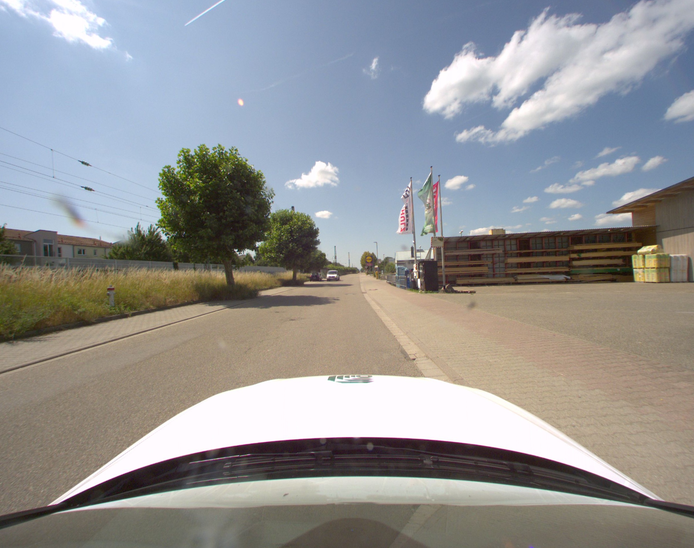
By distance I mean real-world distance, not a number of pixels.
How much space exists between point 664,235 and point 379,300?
33.7 m

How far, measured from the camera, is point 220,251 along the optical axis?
50.0 ft

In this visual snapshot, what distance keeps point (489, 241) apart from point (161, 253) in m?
45.4

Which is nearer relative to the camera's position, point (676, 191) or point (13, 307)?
point (13, 307)

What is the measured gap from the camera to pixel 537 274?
105ft

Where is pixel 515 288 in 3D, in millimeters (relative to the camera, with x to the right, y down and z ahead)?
(16312, 1333, 26535)

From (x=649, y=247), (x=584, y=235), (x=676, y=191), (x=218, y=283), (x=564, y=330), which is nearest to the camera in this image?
(x=564, y=330)

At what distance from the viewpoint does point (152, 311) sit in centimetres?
1138

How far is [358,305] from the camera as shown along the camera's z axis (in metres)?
13.0

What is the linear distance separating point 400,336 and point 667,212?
125 feet

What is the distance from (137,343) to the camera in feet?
20.5

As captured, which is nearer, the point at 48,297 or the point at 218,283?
the point at 48,297

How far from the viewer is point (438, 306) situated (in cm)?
1071

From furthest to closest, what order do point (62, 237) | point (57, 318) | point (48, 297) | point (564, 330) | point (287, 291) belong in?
point (62, 237) > point (287, 291) > point (48, 297) > point (57, 318) > point (564, 330)

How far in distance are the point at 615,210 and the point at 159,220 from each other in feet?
145

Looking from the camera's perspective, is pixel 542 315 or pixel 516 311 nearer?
pixel 542 315

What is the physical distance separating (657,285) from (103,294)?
3826 centimetres

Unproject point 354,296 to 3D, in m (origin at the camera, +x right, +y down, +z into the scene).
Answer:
(0.44, 1.45, 18.00)

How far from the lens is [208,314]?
10634 millimetres

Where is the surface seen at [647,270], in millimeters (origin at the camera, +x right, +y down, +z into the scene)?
(29383, -380, 26849)

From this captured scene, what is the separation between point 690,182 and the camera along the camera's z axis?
76.5ft

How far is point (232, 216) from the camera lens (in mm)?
14977

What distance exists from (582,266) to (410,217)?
26.0 m
